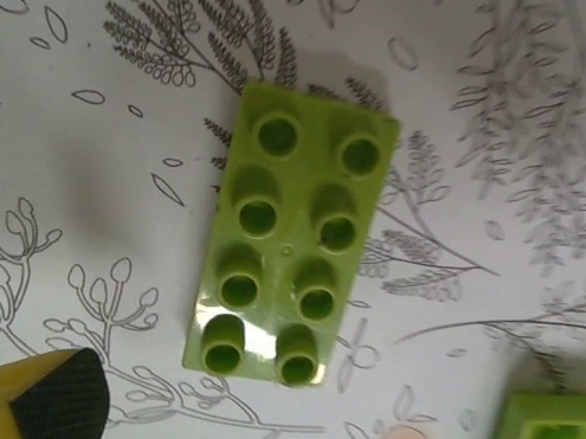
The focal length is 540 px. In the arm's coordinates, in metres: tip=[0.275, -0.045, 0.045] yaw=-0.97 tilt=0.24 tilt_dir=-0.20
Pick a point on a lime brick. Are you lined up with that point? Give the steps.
Lime brick: at (293, 243)
Where the gripper would land: (331, 311)
Error right in the picture ≈ -0.007 m
Error up in the picture ≈ 0.015 m
Picture right, in the arm's axes = (cos(yaw), sin(yaw)) = (cos(-0.97), sin(-0.97)) = (0.565, -0.825)
Picture up, in the arm's axes = (-sin(yaw), cos(yaw)) = (0.825, 0.565)
Move = error right * picture right + error up * picture up = -0.007 * (0.565, -0.825) + 0.015 * (0.825, 0.565) = (0.008, 0.014) m
New position = tip + move = (0.275, -0.045) + (0.008, 0.014) = (0.283, -0.031) m
Length of the move = sqrt(0.008^2 + 0.014^2) = 0.016 m
Lined up (within 0.02 m)? 0.016 < 0.02, so yes
